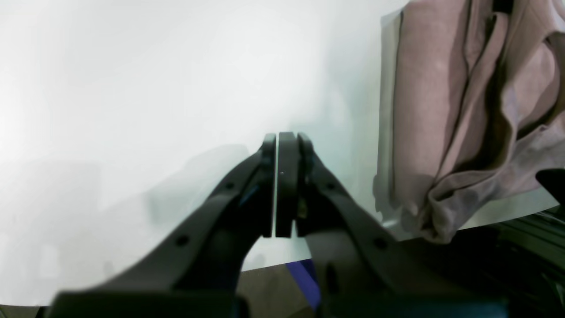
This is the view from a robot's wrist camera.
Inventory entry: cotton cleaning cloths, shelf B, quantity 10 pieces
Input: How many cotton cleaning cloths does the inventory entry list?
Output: The entry lists 10 pieces.
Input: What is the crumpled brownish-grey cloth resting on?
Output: It is resting on a white surface.
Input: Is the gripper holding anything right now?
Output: No, nothing can be seen between its jaws.
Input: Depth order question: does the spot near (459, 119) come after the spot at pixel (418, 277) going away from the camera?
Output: Yes
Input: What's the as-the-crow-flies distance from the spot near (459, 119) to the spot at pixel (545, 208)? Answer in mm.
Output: 246 millimeters
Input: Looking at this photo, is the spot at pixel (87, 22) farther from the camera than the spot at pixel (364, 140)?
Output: No
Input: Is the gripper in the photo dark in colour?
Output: Yes, the gripper is black.
